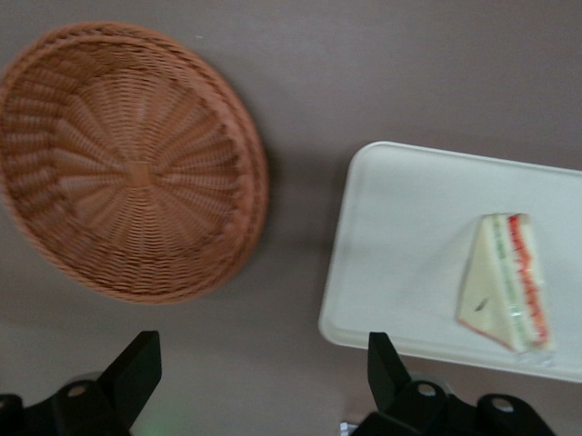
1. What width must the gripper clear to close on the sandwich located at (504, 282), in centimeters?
9.7 cm
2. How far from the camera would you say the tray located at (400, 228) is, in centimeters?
41.2 cm
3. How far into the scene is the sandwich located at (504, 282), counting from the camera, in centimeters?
36.1 cm
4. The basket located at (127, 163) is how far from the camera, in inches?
15.7 in
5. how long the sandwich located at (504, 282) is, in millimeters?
141 mm
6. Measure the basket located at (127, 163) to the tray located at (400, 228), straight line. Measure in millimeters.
323 mm
